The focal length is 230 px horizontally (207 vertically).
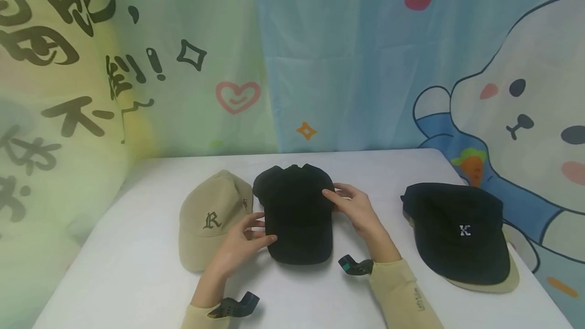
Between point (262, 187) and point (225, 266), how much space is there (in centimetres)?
19.6

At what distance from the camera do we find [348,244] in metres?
0.507

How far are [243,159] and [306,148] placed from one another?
0.720 feet

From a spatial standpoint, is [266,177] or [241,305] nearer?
[241,305]

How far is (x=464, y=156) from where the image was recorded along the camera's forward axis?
65.5 centimetres

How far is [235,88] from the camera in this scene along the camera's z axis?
1.898ft

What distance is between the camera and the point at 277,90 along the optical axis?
1.875 feet

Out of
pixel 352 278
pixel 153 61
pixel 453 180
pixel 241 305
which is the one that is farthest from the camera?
pixel 453 180

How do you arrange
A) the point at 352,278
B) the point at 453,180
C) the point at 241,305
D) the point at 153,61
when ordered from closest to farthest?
the point at 241,305
the point at 352,278
the point at 153,61
the point at 453,180

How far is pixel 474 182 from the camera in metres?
0.655

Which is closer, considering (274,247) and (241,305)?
(241,305)

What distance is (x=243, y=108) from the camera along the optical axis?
640 mm

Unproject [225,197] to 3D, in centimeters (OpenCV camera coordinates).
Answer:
(-13.9, 8.6, 52.8)

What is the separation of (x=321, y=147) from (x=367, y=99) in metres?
0.210

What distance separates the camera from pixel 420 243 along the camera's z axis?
1.657ft

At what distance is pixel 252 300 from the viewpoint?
0.387 meters

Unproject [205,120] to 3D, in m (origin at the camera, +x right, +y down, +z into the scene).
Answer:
(-0.235, -0.145, 0.670)

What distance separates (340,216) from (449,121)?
421mm

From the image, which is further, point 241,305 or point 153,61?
point 153,61

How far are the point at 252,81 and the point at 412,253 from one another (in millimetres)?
590

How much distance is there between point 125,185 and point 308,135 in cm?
55.7

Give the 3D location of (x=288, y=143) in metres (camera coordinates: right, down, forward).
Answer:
(0.013, -0.077, 0.719)

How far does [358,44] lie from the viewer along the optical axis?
47.7 centimetres
